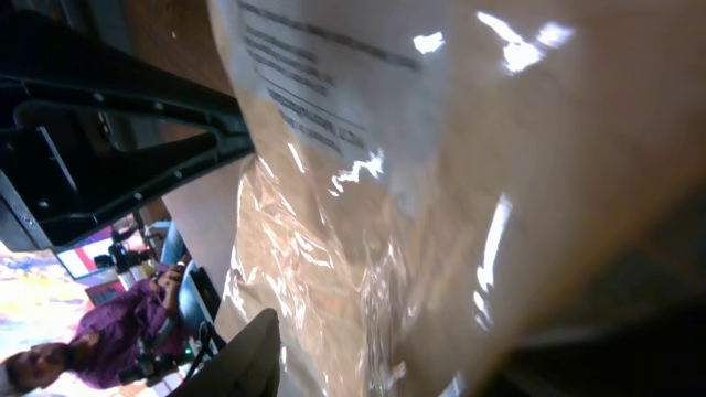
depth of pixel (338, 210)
It's roughly 11.2 cm from the lens.

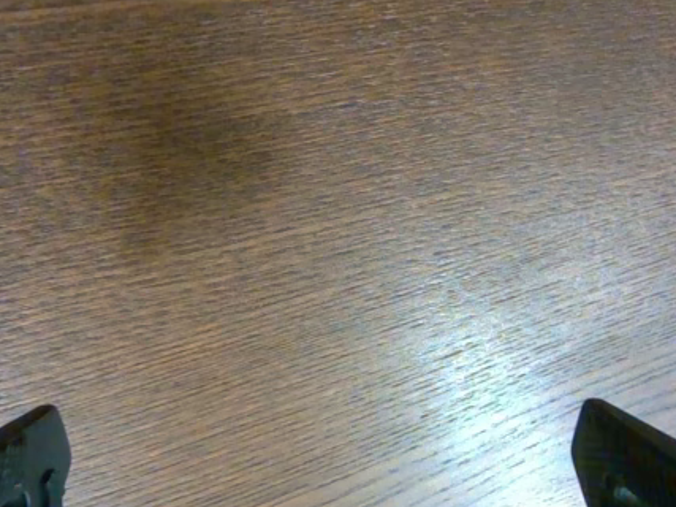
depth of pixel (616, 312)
It's roughly 17.4 cm from the lens.

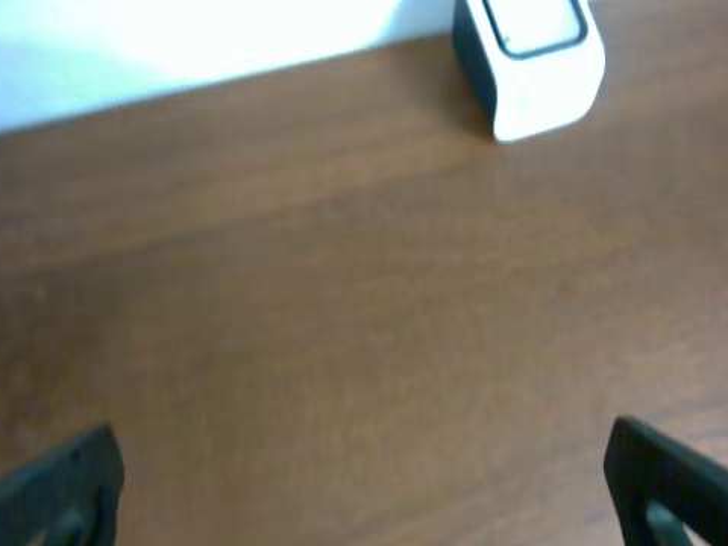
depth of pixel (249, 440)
It's roughly 31.4 cm from the lens.

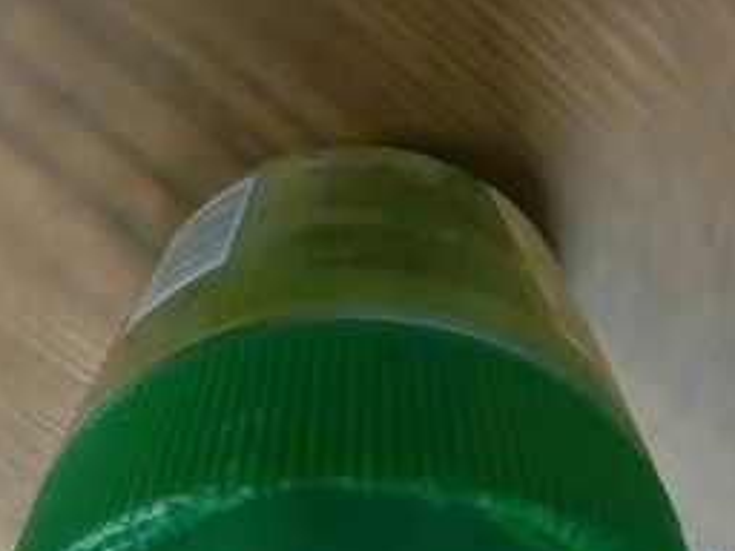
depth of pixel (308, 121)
It's roughly 13.8 cm from the lens.

